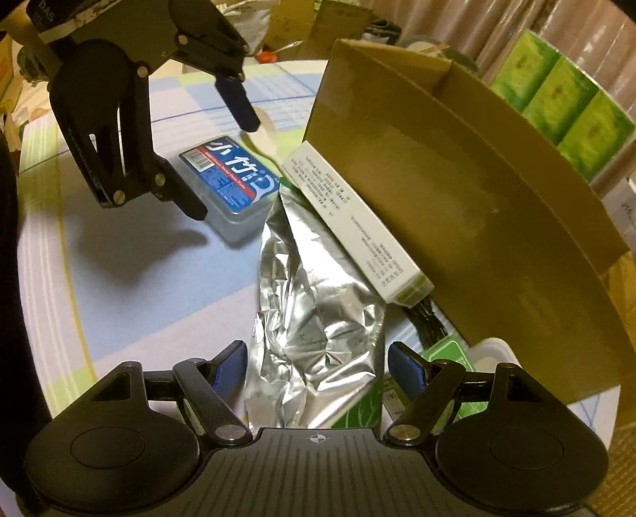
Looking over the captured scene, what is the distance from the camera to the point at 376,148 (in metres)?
0.184

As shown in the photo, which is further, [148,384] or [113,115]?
[113,115]

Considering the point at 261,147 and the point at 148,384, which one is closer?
the point at 148,384

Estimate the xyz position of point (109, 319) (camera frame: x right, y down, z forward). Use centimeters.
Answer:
(-11.7, 2.4, 13.9)

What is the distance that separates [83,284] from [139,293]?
0.041 meters

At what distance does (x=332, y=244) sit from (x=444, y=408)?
10.9 cm

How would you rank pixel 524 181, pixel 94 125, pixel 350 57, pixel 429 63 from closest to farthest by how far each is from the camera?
pixel 94 125 < pixel 524 181 < pixel 350 57 < pixel 429 63

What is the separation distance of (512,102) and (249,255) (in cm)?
49.7

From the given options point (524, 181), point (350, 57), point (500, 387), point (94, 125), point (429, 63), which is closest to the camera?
point (500, 387)

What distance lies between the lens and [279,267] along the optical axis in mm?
159

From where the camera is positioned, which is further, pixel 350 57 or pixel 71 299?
pixel 350 57

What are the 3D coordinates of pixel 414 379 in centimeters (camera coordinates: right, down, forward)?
(3.7, 3.9, 10.4)

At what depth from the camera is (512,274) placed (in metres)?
0.149

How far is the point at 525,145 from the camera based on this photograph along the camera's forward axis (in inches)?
9.95

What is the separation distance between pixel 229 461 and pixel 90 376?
0.128 metres

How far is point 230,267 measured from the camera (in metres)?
0.180

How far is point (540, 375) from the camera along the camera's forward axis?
0.511 ft

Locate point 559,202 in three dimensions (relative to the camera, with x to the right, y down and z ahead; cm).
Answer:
(27.6, -8.4, 24.9)

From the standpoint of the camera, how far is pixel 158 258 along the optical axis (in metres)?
0.168

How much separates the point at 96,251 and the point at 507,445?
0.219 m

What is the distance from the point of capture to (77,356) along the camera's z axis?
0.122 metres

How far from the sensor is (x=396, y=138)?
0.168 meters

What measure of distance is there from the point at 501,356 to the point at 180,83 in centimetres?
41.4
